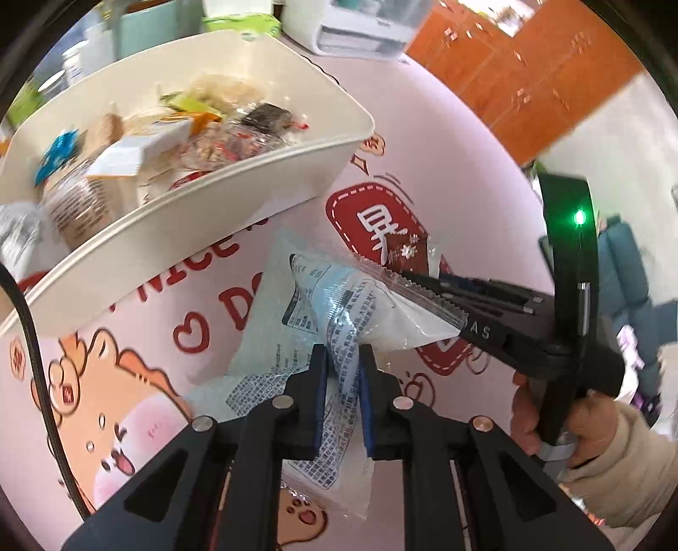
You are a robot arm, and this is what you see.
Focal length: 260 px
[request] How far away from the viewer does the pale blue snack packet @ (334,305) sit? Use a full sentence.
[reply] In camera coordinates, the pale blue snack packet @ (334,305) has a depth of 0.126 metres.
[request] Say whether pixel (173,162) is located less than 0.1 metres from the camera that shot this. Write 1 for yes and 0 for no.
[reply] 0
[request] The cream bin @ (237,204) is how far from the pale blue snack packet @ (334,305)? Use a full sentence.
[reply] Measured in 3D, the distance from the pale blue snack packet @ (334,305) to the cream bin @ (237,204) is 0.096 metres.
